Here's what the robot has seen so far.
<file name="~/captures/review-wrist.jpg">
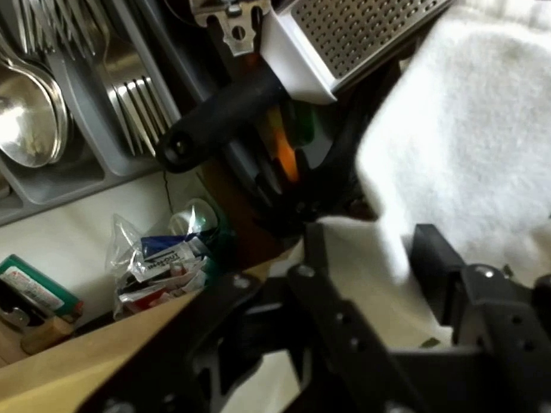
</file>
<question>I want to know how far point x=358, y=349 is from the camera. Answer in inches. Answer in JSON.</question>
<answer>{"result_in": 3.4}</answer>
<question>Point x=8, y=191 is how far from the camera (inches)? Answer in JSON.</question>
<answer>{"result_in": 13.2}</answer>
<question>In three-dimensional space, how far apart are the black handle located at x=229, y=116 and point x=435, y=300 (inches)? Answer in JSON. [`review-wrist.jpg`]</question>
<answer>{"result_in": 6.9}</answer>
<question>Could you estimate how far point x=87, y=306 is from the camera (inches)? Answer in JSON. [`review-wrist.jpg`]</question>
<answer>{"result_in": 16.5}</answer>
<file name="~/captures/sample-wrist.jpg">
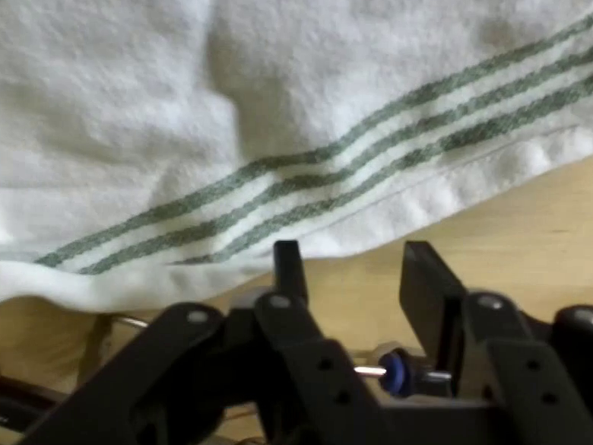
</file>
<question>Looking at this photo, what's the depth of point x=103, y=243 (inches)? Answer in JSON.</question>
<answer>{"result_in": 8.4}</answer>
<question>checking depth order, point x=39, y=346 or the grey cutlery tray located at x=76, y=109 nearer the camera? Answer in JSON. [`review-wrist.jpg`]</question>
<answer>{"result": "grey cutlery tray located at x=76, y=109"}</answer>
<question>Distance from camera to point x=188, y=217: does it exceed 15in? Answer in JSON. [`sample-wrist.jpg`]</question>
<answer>{"result": false}</answer>
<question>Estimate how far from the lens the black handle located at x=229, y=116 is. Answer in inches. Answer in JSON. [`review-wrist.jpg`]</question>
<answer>{"result_in": 10.7}</answer>
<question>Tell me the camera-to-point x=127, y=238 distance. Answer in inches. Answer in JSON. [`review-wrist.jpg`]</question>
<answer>{"result_in": 14.7}</answer>
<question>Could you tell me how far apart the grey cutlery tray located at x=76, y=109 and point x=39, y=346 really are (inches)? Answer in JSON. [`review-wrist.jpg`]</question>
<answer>{"result_in": 9.9}</answer>
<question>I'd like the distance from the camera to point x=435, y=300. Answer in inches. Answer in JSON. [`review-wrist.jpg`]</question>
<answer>{"result_in": 5.6}</answer>
